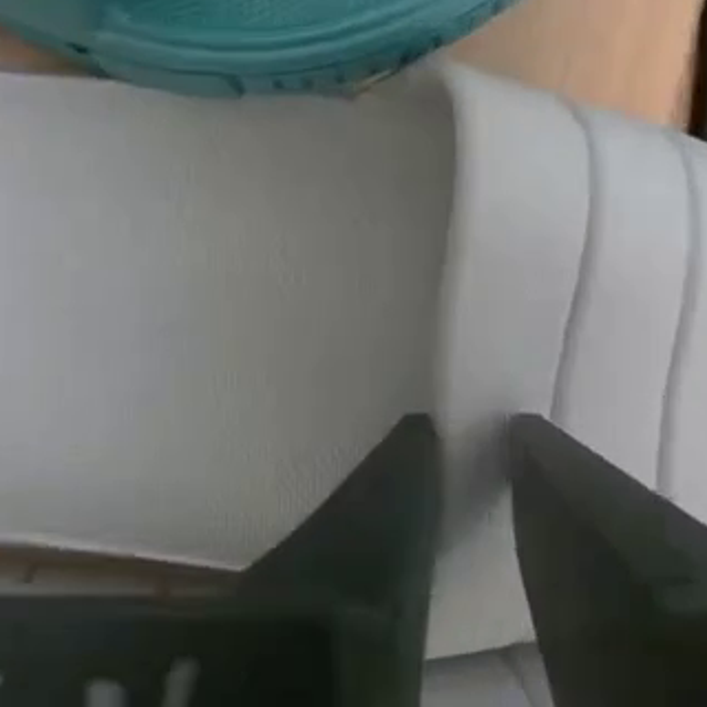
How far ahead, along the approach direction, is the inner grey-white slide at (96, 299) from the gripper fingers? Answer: 22 millimeters
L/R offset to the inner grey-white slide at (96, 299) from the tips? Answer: 66 millimeters left
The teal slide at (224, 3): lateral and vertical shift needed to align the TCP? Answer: 39 millimeters left; 62 millimeters up
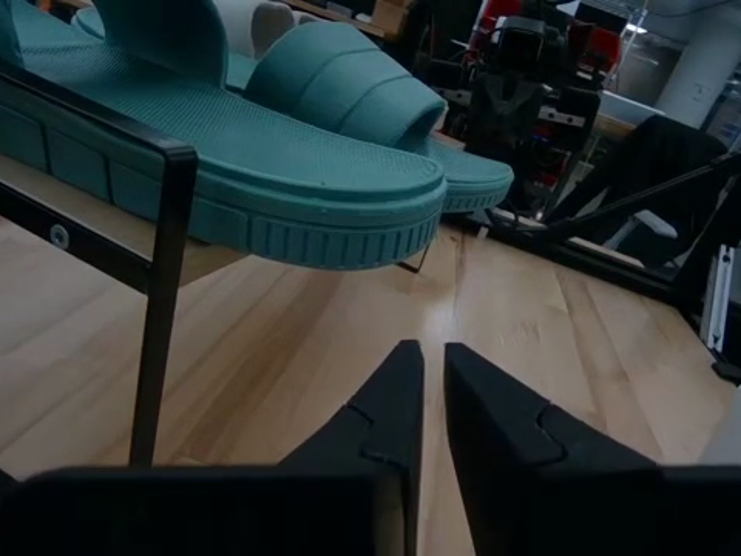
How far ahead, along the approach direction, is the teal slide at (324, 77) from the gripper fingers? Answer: 173 millimeters
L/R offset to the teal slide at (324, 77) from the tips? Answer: 42 millimeters left
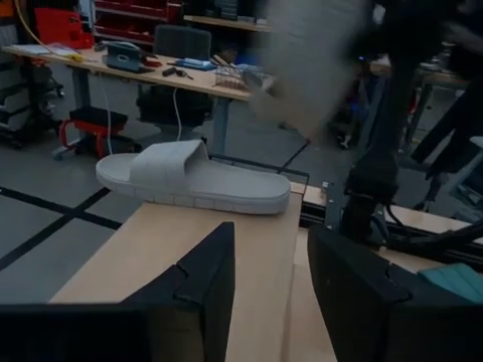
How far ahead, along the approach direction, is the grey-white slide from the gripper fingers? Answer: 283 millimeters
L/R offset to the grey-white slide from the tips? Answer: 100 millimeters left
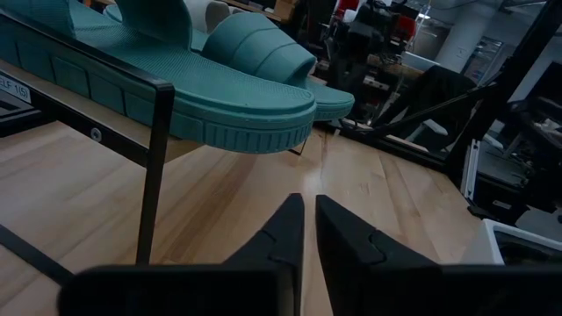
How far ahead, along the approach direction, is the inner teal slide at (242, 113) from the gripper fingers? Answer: 77 millimeters
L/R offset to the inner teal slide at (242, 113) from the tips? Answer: 35 millimeters left
